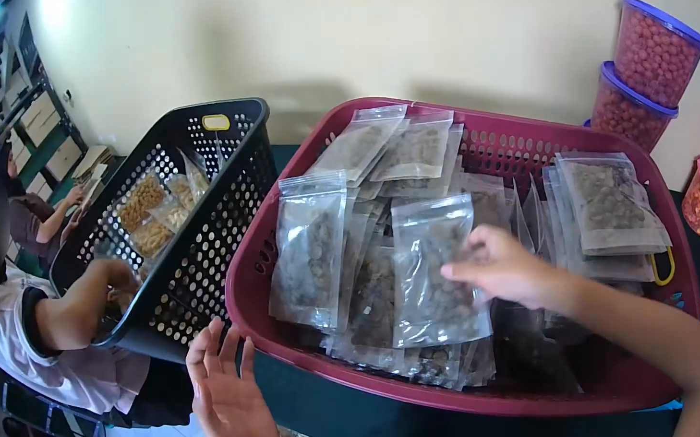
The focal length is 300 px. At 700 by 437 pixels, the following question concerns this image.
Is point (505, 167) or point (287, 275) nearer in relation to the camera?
point (287, 275)

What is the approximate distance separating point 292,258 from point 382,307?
0.378ft

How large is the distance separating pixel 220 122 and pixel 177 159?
21.2 centimetres

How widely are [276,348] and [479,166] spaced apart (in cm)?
44.1

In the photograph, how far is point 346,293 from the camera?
327mm

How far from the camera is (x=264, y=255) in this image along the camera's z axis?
0.350 meters

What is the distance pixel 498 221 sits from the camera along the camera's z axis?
40.9 centimetres

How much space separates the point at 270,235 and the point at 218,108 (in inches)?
17.60

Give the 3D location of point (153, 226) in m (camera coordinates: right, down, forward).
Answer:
(-0.485, 0.018, 0.604)

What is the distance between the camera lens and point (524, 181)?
46.1 centimetres

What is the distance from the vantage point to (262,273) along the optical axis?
343 mm

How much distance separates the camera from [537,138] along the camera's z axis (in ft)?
1.329

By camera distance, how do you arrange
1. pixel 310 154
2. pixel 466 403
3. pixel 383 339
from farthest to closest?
pixel 310 154
pixel 383 339
pixel 466 403

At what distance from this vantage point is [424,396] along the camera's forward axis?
20.7 centimetres

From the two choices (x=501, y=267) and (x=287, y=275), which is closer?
(x=501, y=267)

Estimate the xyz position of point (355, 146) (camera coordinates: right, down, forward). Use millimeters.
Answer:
(6, -97, 392)

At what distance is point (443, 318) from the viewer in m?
0.260

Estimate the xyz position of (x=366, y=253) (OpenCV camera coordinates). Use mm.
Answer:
(20, 44, 370)

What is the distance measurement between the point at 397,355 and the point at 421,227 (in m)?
0.146

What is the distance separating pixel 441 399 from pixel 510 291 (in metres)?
0.110

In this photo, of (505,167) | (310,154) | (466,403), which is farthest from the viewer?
(505,167)

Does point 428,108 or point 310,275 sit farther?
point 428,108

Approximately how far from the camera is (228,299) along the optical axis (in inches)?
11.23
